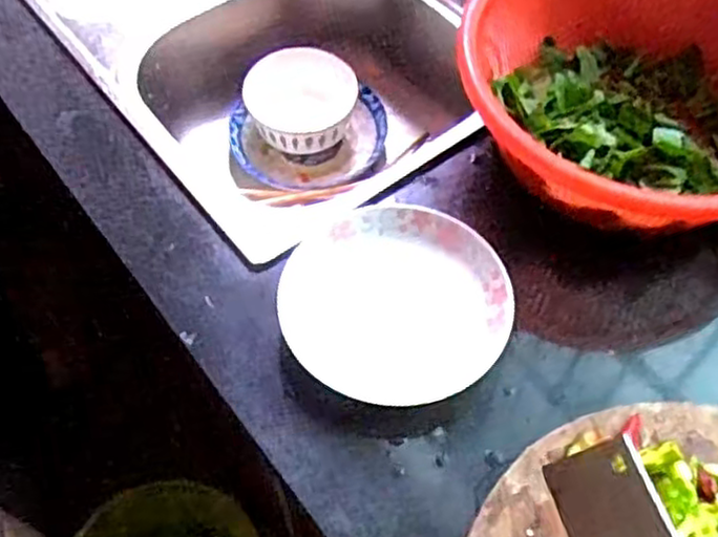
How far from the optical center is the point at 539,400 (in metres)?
0.56

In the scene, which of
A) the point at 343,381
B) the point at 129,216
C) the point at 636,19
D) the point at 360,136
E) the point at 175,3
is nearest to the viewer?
the point at 343,381

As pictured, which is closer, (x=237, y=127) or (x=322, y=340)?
(x=322, y=340)

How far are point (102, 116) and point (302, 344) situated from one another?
32.9 cm

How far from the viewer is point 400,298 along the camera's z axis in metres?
0.59

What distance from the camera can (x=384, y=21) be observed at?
0.87m

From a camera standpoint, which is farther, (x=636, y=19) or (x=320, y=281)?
(x=636, y=19)

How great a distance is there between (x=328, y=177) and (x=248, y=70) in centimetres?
15.3

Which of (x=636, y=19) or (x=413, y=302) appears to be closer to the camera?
(x=413, y=302)

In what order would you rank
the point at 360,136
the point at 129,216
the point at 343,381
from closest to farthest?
1. the point at 343,381
2. the point at 129,216
3. the point at 360,136

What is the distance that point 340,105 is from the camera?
856mm

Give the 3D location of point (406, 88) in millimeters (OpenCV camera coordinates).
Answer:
(57, -214, 902)

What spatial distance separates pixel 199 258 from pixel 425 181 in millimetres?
211

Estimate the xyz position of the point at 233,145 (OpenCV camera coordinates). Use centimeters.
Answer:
(-14.5, -14.3, 87.6)

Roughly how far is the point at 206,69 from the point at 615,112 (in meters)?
0.44

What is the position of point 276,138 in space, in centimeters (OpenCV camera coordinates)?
(-9.4, -14.8, 86.3)

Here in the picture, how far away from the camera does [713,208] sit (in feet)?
1.85

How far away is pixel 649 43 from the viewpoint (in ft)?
2.36

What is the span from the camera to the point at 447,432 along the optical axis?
0.55m

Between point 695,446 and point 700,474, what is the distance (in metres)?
0.03

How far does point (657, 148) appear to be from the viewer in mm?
605

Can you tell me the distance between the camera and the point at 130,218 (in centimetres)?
65.0
